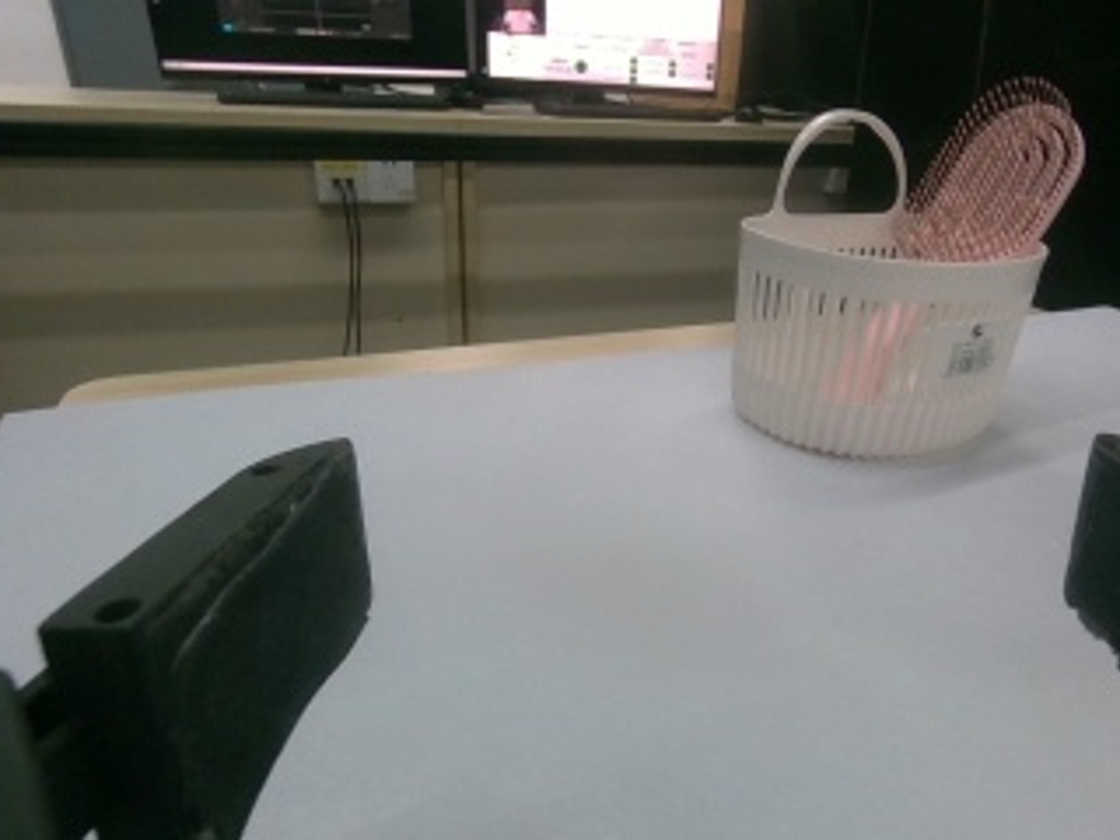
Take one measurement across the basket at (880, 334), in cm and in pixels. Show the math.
Actual size ≈ 13.9 cm
Edges: (745, 251), (1017, 342)
Size in pixels = sqrt((1017 - 745)^2 + (342 - 251)^2) = 287 px
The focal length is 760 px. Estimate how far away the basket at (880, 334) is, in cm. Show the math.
Distance = focal length * actual size / size in pixels = 760 * 13.9 / 287 = 36.8 cm
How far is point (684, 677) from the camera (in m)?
0.235
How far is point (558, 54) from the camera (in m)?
1.722
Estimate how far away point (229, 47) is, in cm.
149.5
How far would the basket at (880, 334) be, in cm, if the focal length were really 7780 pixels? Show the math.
Distance = focal length * actual size / size in pixels = 7780 * 13.9 / 287 = 376.8 cm
